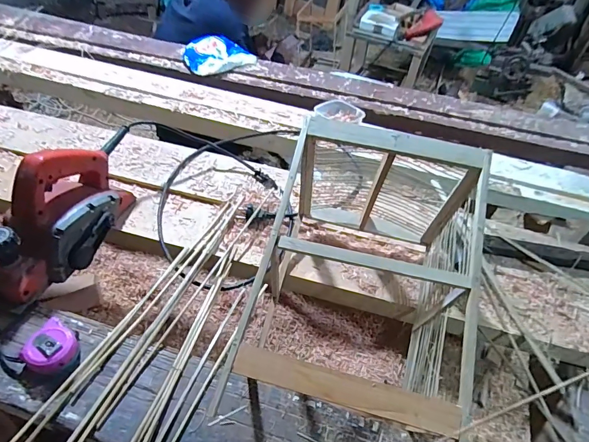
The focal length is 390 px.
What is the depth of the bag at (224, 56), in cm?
105.6
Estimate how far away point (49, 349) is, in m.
0.462
